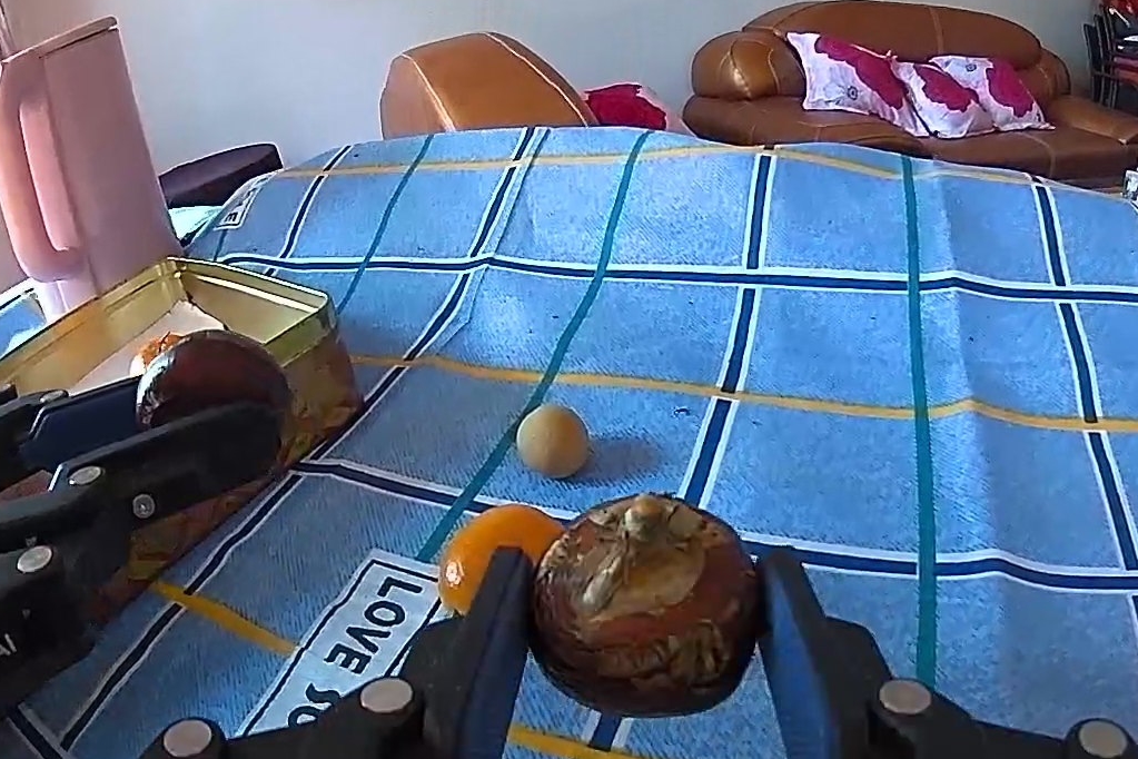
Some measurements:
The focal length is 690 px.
Q: The brown mangosteen or the small tan round fruit: which one is nearer the camera?
A: the brown mangosteen
Q: 2 cm wide hole, the brown mangosteen pass or not
Yes or no?
A: no
Q: Teleop here, how wide is the small tan round fruit so I can set the jaws?
A: 2.8 cm
